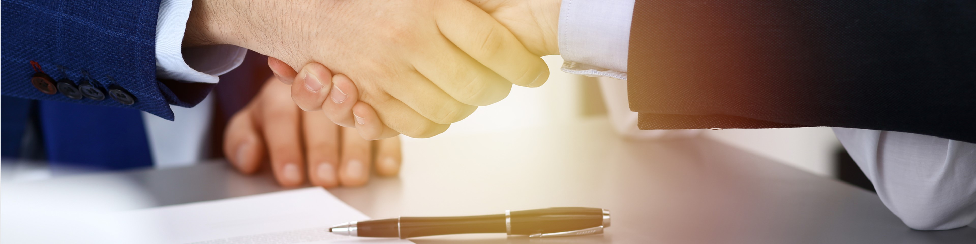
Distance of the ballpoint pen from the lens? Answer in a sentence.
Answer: That's 353mm.
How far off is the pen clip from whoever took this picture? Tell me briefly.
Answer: Somewhere near 351mm.
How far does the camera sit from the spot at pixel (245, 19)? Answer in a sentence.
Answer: The camera is 419mm from the spot at pixel (245, 19).
